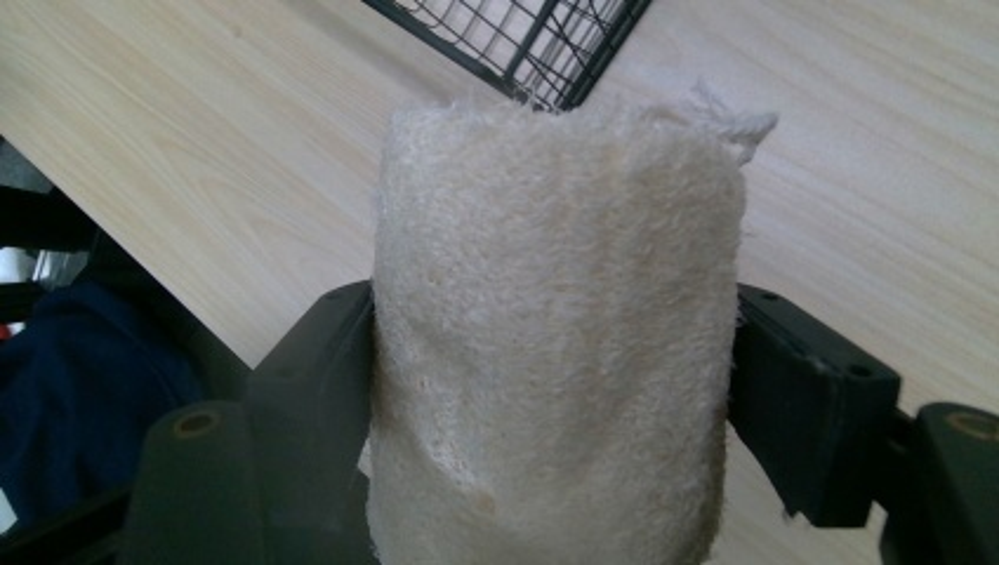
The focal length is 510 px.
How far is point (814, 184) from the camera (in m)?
0.184
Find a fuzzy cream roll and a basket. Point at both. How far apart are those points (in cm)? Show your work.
Fuzzy cream roll: pixel (559, 217), depth ≈ 6.6 cm
Basket: pixel (557, 64), depth ≈ 21.0 cm
Offset across the image ≈ 8.2 cm
Depth offset = 21.0 - 6.6 = 14.4 cm
Distance = √(offset across the image² + depth offset²) = √(8.2² + 14.4²) = 16.6 cm
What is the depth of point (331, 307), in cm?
8.7
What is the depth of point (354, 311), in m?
0.086
